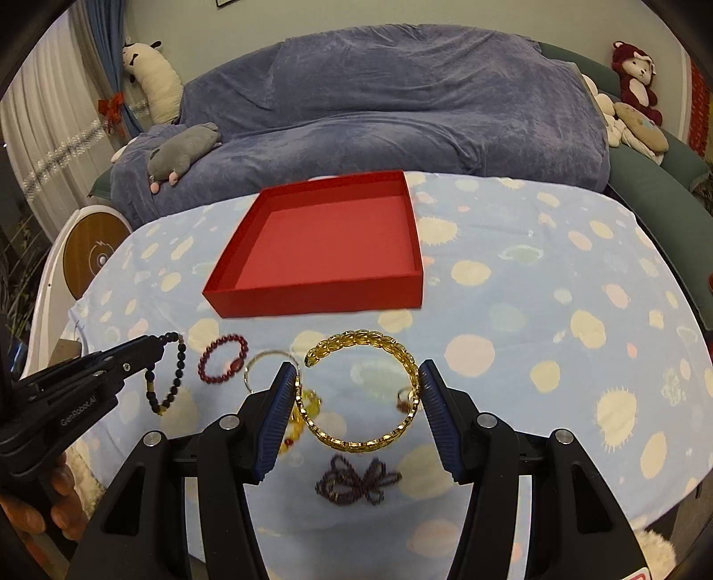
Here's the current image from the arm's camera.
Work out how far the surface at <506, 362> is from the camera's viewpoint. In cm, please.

22.5 centimetres, roughly.

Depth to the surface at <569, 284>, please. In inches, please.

Around 10.5 inches.

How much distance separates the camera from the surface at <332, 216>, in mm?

It's about 420 millimetres away.

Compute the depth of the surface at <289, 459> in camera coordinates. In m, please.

I'd estimate 0.200 metres.

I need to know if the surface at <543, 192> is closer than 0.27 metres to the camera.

no

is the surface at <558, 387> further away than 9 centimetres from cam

yes

